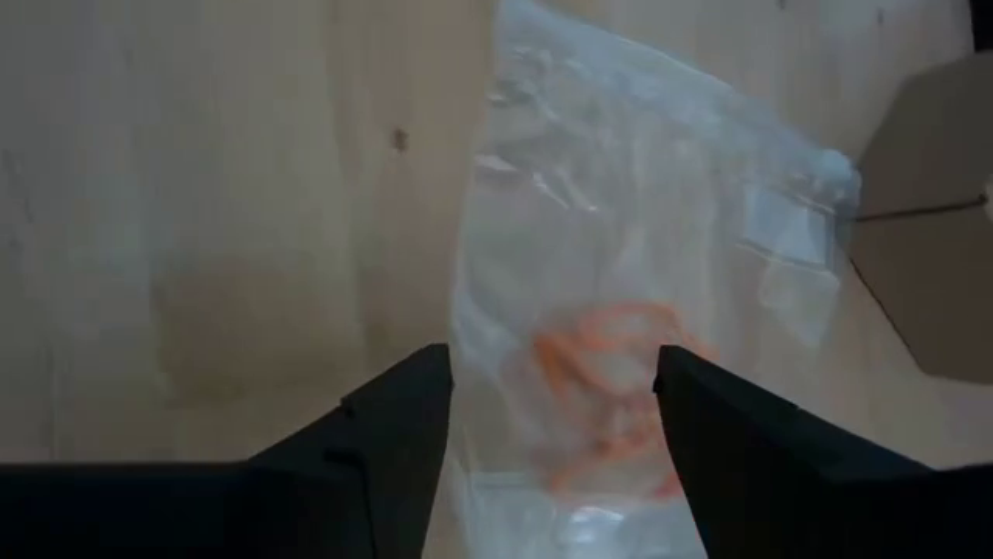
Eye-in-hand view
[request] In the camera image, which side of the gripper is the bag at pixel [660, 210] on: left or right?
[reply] Right
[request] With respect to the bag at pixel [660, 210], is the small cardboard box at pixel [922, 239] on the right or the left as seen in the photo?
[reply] Right
